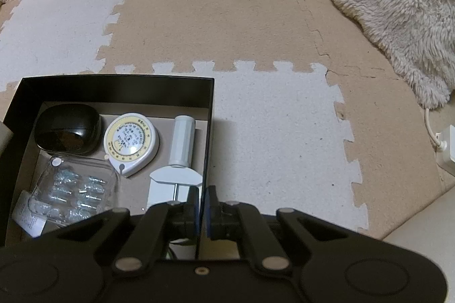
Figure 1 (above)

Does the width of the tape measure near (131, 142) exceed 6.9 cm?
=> nope
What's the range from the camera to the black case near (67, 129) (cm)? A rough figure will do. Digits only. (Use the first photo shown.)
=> 22
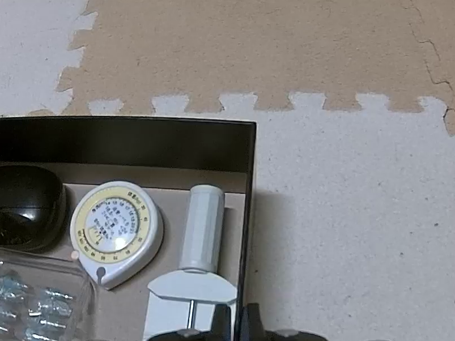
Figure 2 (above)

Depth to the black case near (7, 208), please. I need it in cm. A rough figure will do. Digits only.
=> 22
